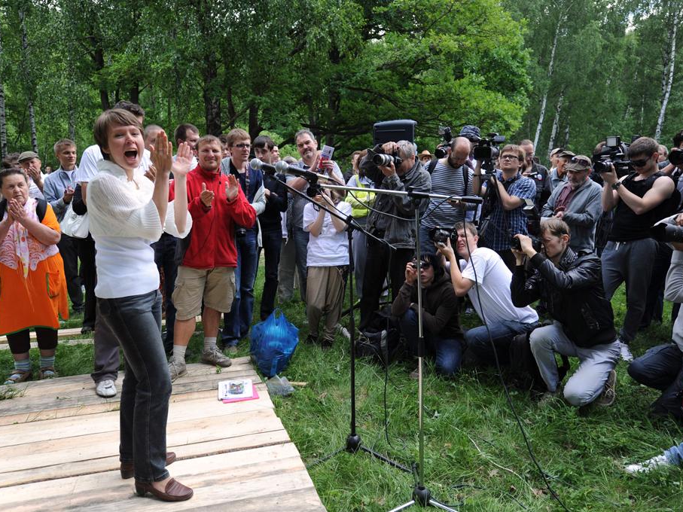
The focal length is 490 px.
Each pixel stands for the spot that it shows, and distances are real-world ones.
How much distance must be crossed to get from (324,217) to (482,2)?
38.2ft

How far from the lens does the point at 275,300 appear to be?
5.88 meters

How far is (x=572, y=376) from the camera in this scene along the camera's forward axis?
333cm

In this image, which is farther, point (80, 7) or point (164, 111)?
point (164, 111)

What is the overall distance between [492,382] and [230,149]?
296 centimetres

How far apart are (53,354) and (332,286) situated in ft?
7.66

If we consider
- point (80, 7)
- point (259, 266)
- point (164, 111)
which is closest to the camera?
point (259, 266)

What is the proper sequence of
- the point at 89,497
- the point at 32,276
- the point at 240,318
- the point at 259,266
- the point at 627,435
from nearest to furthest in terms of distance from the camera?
1. the point at 89,497
2. the point at 627,435
3. the point at 32,276
4. the point at 240,318
5. the point at 259,266

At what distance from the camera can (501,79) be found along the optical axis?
582 inches

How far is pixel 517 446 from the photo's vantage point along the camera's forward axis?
2.96m

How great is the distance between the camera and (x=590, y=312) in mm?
3280

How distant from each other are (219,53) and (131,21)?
2.56 meters

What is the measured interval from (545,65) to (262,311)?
68.1 ft

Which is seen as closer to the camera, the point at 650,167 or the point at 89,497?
the point at 89,497

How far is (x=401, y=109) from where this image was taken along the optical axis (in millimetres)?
13328

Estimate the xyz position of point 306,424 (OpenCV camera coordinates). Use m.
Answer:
(-0.23, 1.09, 3.15)

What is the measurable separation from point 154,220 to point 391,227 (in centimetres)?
257

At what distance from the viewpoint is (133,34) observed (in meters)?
11.7

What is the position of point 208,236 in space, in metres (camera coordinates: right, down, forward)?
(-1.01, -0.15, 3.71)

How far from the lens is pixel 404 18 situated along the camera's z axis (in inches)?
538

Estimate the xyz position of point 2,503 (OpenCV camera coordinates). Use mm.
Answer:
(-1557, 1137, 2254)

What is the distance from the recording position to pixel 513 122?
44.0 ft

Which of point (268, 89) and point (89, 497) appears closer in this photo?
point (89, 497)
